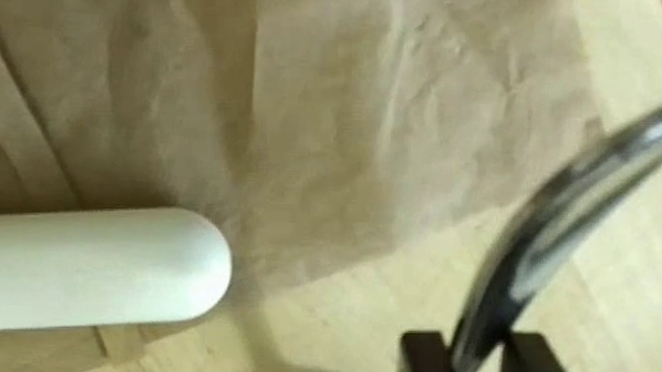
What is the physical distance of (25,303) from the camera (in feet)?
0.735

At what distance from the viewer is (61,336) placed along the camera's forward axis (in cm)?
24.7

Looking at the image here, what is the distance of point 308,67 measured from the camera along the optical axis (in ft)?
0.751

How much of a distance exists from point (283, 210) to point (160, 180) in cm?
3.2

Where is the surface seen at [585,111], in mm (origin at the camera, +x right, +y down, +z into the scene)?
(62, -18, 239)

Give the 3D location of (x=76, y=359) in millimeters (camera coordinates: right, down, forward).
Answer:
(-69, 47, 250)

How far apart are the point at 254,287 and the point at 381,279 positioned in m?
0.034

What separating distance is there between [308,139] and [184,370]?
74mm

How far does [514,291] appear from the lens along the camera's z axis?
0.175 meters

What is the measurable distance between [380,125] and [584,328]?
8.5cm

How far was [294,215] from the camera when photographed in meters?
0.242

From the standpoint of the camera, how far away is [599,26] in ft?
0.770

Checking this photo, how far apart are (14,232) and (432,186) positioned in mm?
104

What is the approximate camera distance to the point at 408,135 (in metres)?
0.237

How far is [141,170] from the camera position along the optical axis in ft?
0.766

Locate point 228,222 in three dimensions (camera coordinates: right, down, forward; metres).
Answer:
(-0.026, 0.009, 0.240)

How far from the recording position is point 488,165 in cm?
24.2

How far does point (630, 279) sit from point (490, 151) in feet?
0.189
